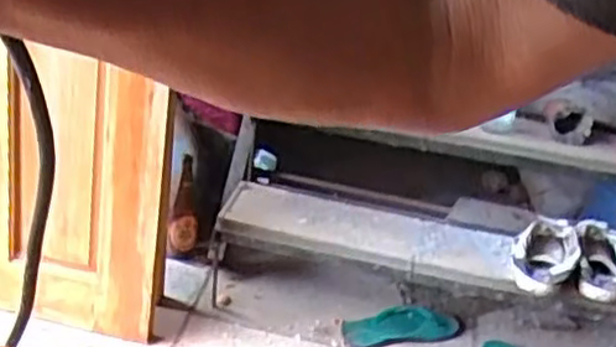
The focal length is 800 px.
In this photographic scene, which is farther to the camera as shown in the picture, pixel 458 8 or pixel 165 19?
pixel 458 8

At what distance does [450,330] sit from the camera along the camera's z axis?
1.754m

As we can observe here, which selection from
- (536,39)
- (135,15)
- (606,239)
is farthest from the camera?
(606,239)

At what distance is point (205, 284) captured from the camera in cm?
177.7

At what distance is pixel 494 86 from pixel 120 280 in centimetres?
130.1

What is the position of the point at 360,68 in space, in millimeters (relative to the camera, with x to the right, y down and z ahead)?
(21, -43, 346)

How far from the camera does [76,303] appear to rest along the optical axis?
1.524 metres

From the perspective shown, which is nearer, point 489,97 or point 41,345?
point 489,97

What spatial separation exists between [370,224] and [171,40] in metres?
1.464

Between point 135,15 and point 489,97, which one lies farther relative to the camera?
point 489,97

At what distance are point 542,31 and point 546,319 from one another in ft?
5.317

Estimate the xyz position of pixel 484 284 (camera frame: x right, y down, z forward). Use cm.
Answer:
(34.3, 22.1, 161.1)

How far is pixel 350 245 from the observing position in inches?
66.31

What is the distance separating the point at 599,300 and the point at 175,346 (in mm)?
814

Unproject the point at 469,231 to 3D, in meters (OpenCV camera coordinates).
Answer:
(0.339, 0.126, 1.754)

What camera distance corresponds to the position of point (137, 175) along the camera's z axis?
146.1cm

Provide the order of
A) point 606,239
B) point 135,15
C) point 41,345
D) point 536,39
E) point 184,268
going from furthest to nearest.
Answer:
point 184,268 > point 606,239 > point 41,345 > point 536,39 > point 135,15

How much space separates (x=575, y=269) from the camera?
1.545m

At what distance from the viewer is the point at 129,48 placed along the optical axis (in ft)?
0.997

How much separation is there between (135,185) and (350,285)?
591 mm

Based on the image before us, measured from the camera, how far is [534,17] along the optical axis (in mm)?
325

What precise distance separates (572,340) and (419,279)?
0.412m

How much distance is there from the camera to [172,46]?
1.008 feet
